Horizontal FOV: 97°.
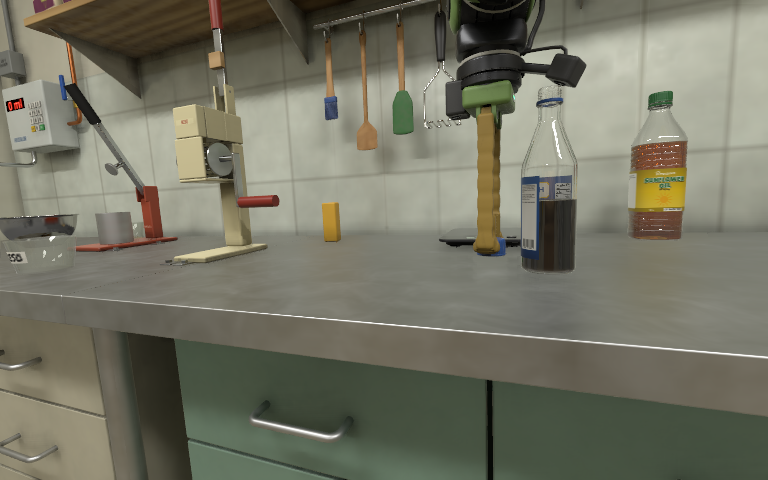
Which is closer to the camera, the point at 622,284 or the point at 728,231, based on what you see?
the point at 622,284

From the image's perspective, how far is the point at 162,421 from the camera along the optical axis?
67.0 cm

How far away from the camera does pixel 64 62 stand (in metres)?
1.346

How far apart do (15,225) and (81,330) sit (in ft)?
2.548

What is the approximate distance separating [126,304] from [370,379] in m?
0.301

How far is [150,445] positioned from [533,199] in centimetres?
80.0

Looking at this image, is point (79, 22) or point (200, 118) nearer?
point (200, 118)

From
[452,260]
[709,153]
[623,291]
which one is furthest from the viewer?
[709,153]

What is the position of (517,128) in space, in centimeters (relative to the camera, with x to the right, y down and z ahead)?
(32.6, -27.2, 83.3)

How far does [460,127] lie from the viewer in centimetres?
87.7

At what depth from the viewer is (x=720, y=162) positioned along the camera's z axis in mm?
712

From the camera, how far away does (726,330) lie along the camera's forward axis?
24.7 cm

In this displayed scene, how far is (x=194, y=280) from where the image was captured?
0.497 m

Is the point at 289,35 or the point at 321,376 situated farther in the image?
the point at 289,35

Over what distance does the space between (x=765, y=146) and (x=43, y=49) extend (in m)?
2.324

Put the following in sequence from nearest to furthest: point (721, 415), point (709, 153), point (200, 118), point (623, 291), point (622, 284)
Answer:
point (721, 415) → point (623, 291) → point (622, 284) → point (200, 118) → point (709, 153)

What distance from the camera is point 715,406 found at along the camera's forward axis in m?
0.220

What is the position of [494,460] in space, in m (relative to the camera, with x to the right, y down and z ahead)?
(0.115, 0.229, 0.355)

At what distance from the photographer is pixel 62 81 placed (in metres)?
1.257

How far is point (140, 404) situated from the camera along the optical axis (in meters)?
0.630

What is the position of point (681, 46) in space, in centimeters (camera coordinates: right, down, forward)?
(61.8, -40.2, 70.8)

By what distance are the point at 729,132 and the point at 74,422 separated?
137.9cm

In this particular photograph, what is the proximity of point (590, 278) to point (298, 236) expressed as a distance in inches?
32.21
